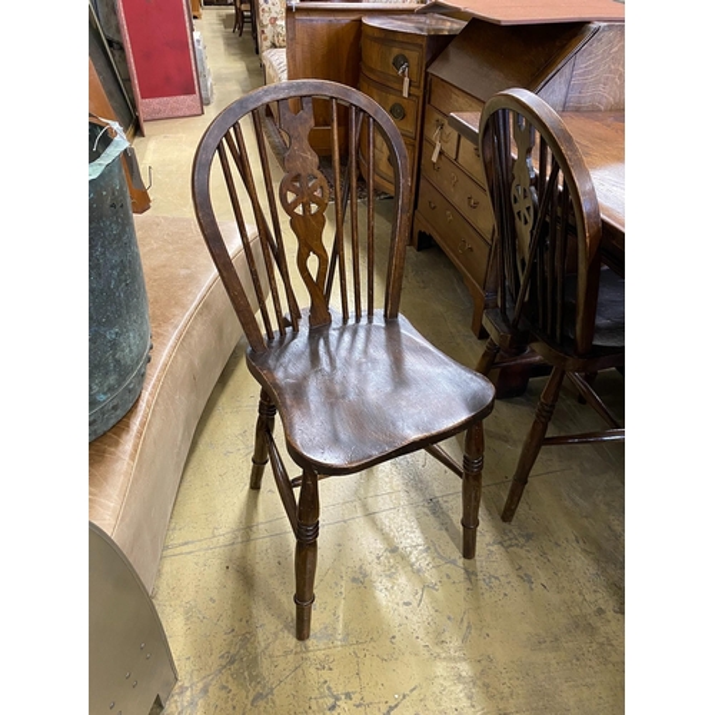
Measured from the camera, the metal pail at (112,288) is 4.2 ft away.
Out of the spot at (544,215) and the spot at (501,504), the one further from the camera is the spot at (501,504).
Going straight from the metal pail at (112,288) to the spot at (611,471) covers 4.0 ft.
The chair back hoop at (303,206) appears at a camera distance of 4.9 ft.
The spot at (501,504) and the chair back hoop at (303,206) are 2.6 ft apart.
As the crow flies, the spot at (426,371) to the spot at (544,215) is 1.1 ft.
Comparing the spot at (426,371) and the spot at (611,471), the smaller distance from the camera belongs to the spot at (426,371).
